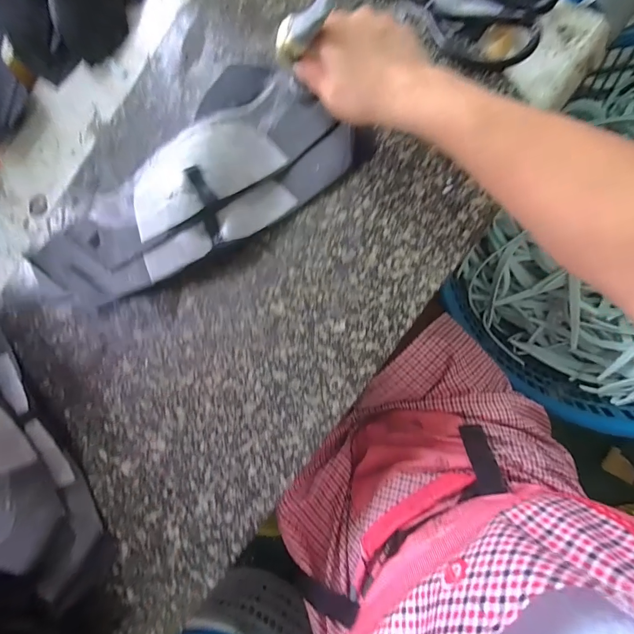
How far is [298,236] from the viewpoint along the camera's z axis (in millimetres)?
332

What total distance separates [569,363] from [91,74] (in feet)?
2.502

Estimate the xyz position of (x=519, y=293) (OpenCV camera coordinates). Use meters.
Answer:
(0.318, -0.038, 0.541)

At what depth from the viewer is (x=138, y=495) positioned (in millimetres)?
355

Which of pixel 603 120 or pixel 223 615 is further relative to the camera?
pixel 223 615

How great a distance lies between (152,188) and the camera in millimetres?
310

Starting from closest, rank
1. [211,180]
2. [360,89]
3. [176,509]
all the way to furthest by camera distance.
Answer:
[360,89] < [211,180] < [176,509]

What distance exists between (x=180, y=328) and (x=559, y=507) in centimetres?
33.3

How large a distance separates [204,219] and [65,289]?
18.8 centimetres

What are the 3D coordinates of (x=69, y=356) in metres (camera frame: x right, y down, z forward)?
(-0.268, 0.043, 0.373)

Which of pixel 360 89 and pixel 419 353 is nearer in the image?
pixel 360 89

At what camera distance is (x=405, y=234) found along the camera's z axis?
315mm

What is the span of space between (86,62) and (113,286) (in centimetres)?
26.7

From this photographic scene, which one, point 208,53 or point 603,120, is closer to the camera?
point 208,53

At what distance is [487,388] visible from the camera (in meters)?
0.422

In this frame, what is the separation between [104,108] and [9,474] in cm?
40.4

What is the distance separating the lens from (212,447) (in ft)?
1.120

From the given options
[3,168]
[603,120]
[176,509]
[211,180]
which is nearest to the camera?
[211,180]

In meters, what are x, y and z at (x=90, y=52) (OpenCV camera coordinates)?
(-0.257, -0.300, 0.391)

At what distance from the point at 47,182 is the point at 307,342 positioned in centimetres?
37.3

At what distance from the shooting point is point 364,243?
32.1cm

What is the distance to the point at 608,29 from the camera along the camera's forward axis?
308 millimetres

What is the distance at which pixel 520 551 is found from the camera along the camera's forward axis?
0.159m
